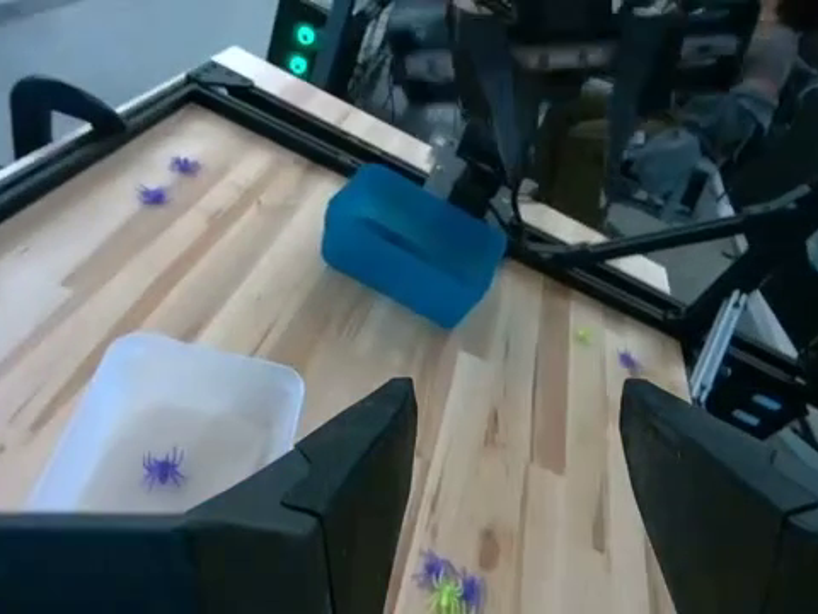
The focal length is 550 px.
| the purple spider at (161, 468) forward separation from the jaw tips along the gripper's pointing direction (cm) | 22 |
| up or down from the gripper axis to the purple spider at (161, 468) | down |
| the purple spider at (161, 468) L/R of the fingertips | left |
